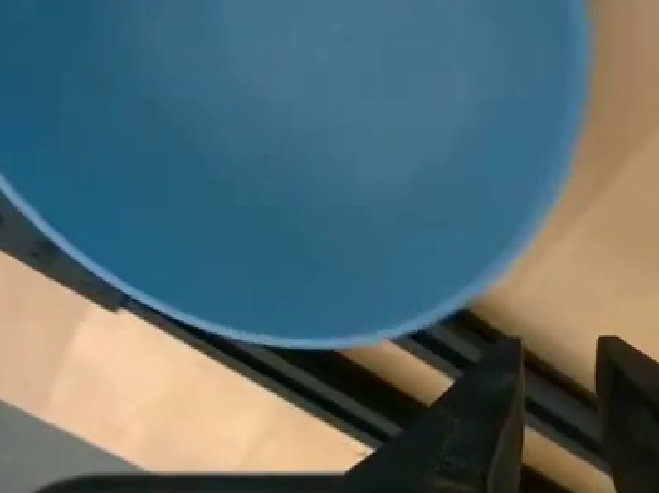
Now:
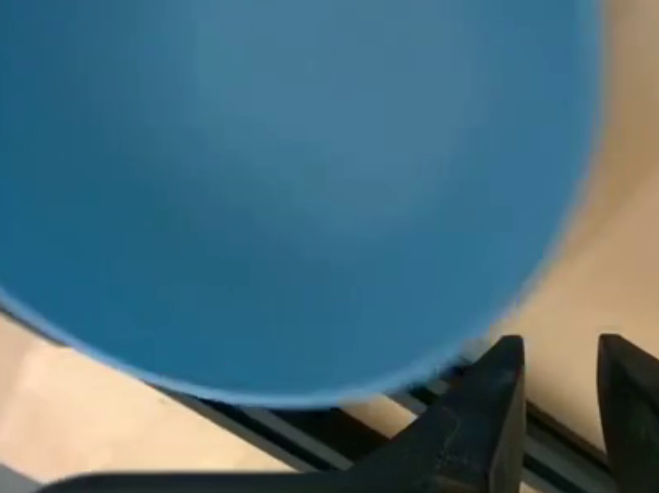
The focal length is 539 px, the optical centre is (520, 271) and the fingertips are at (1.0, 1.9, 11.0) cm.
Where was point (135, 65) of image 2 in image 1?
[171, 53]
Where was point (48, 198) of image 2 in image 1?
[109, 170]
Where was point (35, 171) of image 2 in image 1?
[97, 147]
